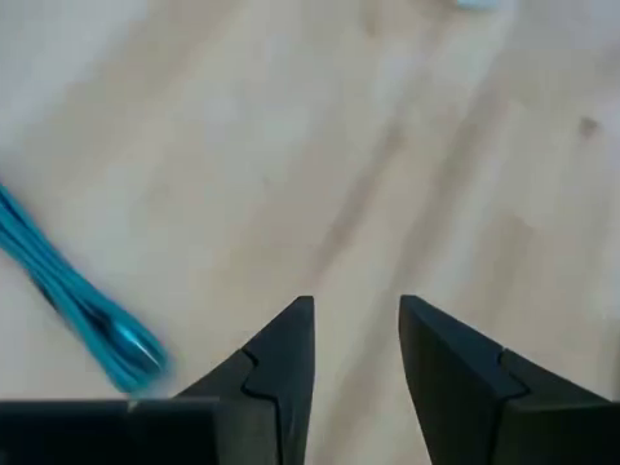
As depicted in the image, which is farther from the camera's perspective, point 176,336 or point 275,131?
point 275,131

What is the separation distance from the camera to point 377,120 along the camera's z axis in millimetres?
305

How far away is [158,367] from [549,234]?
284mm

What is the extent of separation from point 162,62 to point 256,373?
267mm

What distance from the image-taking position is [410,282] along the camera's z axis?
0.891 feet

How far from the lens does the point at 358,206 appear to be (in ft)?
0.92

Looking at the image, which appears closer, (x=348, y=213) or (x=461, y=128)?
(x=348, y=213)

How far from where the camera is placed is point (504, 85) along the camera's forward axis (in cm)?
34.7

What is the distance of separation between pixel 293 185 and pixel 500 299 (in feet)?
0.53

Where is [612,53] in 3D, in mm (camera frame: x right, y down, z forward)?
(291, -172, 395)

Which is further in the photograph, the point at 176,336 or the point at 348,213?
the point at 348,213

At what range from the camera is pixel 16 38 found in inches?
10.21

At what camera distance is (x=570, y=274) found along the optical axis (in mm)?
304

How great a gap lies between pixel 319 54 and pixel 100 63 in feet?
0.49

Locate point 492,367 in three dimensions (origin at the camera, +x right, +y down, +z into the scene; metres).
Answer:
(0.030, 0.022, 0.067)

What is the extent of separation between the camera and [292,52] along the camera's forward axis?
305mm

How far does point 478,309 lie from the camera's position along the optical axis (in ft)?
0.91

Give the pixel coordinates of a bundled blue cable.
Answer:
(41, 264)
